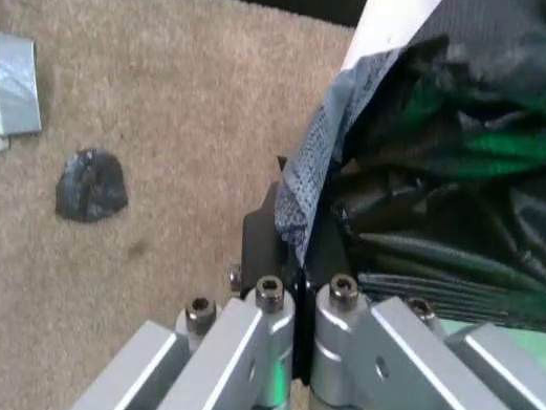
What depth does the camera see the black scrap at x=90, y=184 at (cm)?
32.6cm
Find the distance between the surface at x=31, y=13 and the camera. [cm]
38.0cm
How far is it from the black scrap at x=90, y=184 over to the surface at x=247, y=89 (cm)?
21.0cm
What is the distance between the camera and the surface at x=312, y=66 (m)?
0.495m
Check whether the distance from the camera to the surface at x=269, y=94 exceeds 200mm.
Yes
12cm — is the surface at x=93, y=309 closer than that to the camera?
No
